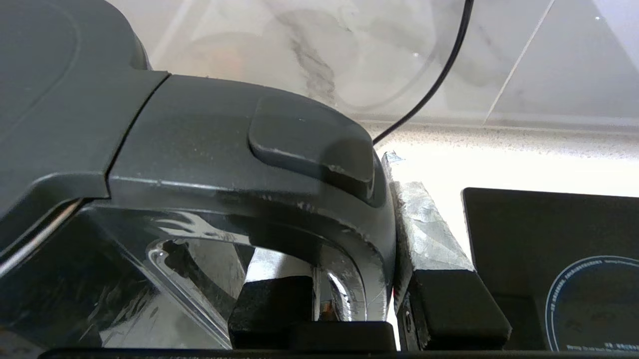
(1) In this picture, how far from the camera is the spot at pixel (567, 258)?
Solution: 14.5 in or so.
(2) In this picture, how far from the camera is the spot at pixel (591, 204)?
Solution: 15.9 in or so.
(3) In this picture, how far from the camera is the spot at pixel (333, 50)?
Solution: 13.5 in or so.
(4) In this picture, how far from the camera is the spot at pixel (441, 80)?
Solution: 13.8 in or so.
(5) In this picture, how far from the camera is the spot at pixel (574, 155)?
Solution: 17.1 in or so.
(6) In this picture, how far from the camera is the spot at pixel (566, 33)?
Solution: 12.2 in or so.
